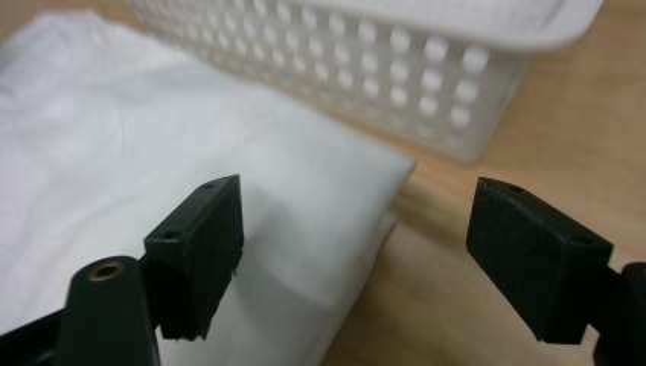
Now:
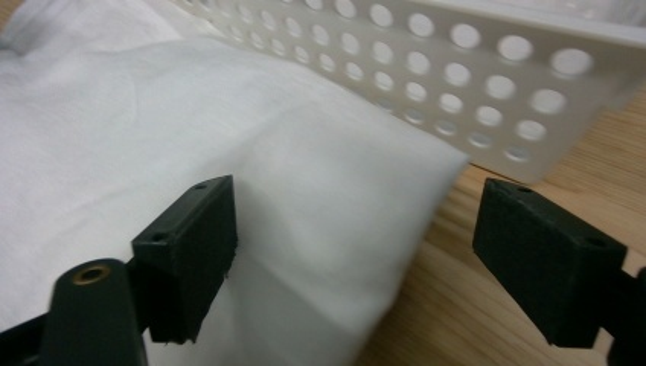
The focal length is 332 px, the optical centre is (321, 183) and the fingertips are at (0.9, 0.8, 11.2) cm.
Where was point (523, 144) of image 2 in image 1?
[457, 128]
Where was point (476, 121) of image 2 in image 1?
[419, 112]
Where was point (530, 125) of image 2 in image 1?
[459, 112]
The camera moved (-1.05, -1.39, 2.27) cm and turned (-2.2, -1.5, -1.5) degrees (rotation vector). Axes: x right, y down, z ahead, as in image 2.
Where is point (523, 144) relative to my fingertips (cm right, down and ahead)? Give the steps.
In image 1: (457, 128)
Lens distortion: small
With the camera's turn undone = (457, 128) rotated by (2.2, 1.5, 1.5) degrees = (470, 118)
Shift in x = 470 - 523 = -53 px
Pixels from centre = 470 - 321 = 149 px
Depth = (focal length · move right - pixels from centre · move ahead) / shift = (332 · (-1.05) - 149 · 2.27) / (-53) = (-348.6 - 338.23) / (-53) = -686.83 / (-53) = 13.0 cm
Right of the camera = (x - centre x) · depth / focal length = (523 - 321) · 13.0 / 332 = 7.9 cm
Down from the camera = (y - centre y) · depth / focal length = (144 - 183) · 13.0 / 332 = -1.5 cm
From the fingertips = (right, down, depth) - fingertips = (7.9, -1.5, 13.0) - (0.9, 0.8, 11.2) = (7.0, -2.3, 1.8) cm
Between the fingers? no
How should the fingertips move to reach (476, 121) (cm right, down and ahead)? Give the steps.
In image 1: (419, 112)
Lens distortion: small
With the camera's turn undone = (419, 112) rotated by (2.2, 1.5, 1.5) degrees = (431, 101)
Shift in x = 431 - 476 = -45 px
Pixels from centre = 431 - 321 = 110 px
Depth = (focal length · move right - pixels from centre · move ahead) / shift = (332 · (-1.05) - 110 · 2.27) / (-45) = (-348.6 - 249.7) / (-45) = -598.3 / (-45) = 13.3 cm
Right of the camera = (x - centre x) · depth / focal length = (476 - 321) · 13.3 / 332 = 6.2 cm
Down from the camera = (y - centre y) · depth / focal length = (121 - 183) · 13.3 / 332 = -2.5 cm
From the fingertips = (right, down, depth) - fingertips = (6.2, -2.5, 13.3) - (0.9, 0.8, 11.2) = (5.3, -3.3, 2.1) cm
Between the fingers? no
